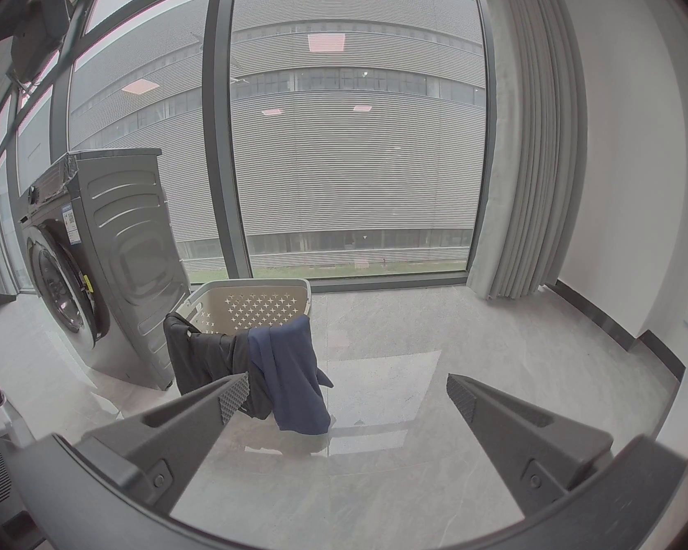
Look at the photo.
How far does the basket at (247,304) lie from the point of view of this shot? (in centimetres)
69.6 centimetres

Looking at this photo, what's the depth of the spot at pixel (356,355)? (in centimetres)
82.5 centimetres

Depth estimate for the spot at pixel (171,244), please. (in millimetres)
705 millimetres

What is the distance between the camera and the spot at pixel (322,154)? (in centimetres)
99.8 centimetres

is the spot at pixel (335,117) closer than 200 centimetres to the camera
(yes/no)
Yes

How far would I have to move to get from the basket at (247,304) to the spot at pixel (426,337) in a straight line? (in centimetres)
75.2 centimetres

